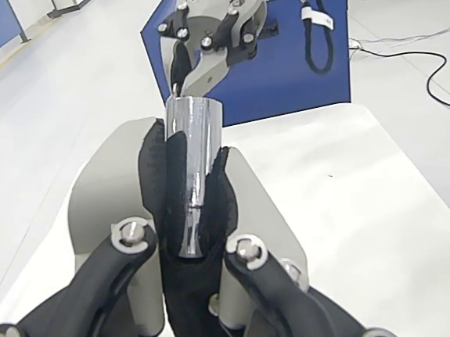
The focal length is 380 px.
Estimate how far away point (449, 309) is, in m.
0.365
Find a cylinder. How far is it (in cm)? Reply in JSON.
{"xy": [197, 118], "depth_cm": 12.3}
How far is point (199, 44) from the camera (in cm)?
31.1
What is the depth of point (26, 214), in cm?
178.9
